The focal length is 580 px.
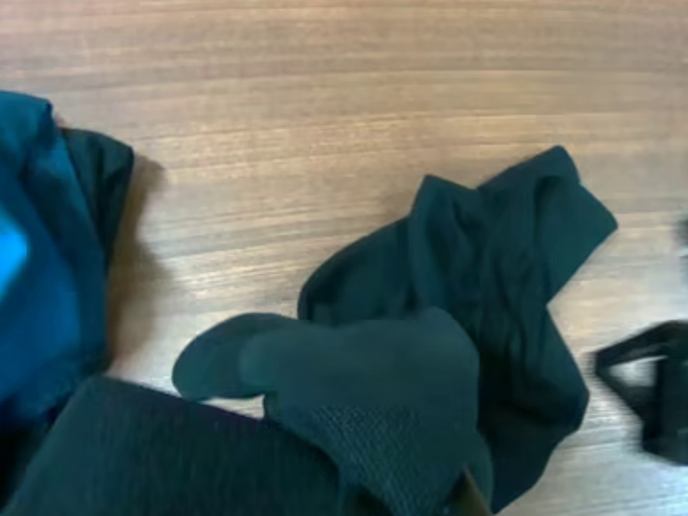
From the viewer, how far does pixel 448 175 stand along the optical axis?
434 millimetres

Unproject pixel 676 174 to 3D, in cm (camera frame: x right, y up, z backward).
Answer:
(27.2, 6.9, -43.9)

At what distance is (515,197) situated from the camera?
406mm

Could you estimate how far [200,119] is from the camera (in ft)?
1.462

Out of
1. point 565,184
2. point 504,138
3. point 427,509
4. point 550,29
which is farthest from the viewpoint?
point 550,29

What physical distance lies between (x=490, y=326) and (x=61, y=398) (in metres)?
0.262

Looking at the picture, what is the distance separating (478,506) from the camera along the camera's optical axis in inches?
2.72

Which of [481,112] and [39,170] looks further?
[481,112]

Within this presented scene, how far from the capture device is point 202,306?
0.397m

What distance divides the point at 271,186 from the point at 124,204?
3.94 inches

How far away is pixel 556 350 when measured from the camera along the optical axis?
38.0 cm

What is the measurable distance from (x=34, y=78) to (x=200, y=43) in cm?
12.0

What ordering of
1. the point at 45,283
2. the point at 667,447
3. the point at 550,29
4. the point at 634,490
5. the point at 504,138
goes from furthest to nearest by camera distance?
the point at 550,29 > the point at 504,138 > the point at 634,490 > the point at 45,283 > the point at 667,447

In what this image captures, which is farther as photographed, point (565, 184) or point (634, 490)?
point (565, 184)

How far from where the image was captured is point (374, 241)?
40.2 centimetres

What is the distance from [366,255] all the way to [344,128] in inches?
4.30

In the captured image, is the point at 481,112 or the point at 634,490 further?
the point at 481,112

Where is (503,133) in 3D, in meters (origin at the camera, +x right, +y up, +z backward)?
(0.127, 0.100, -0.447)

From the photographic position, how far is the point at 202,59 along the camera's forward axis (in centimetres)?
46.4

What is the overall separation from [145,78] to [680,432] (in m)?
0.426

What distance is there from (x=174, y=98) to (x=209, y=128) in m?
0.037

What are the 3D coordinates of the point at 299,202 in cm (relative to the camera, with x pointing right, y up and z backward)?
(-3.0, 4.0, -42.4)

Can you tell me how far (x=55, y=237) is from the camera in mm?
348
